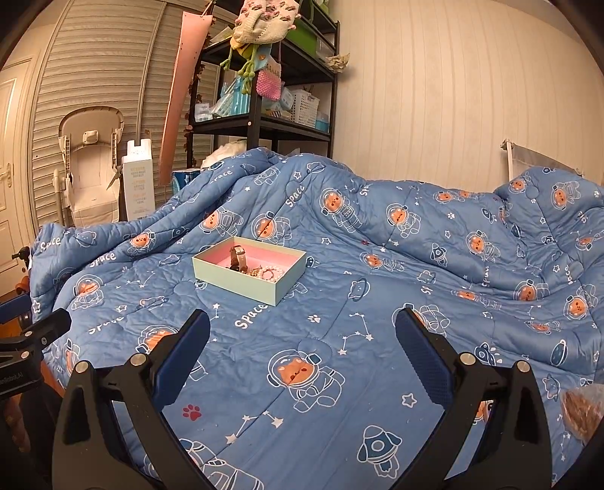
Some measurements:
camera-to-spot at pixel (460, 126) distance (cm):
101.8
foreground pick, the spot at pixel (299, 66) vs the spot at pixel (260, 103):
spot at pixel (260, 103)
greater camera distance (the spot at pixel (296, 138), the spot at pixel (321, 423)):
spot at pixel (296, 138)
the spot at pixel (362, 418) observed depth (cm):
19.8
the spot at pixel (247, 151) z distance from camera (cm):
77.8
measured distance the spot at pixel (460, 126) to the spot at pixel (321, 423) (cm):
153.4
